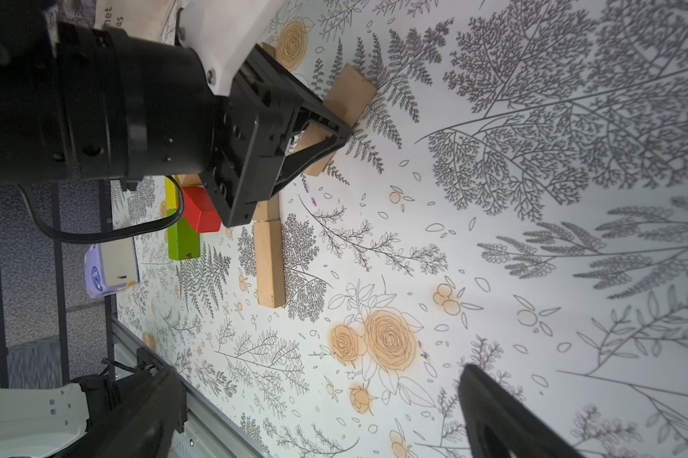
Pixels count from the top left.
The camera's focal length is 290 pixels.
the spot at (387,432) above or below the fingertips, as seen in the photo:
below
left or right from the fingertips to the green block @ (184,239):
left
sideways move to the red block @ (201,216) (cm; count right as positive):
-13.0
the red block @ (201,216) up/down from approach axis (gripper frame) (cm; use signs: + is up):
-5.6
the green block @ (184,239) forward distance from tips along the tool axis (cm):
25.4
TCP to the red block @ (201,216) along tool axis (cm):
22.6
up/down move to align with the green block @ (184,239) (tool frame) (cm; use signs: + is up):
-10.1
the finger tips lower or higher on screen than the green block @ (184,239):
lower
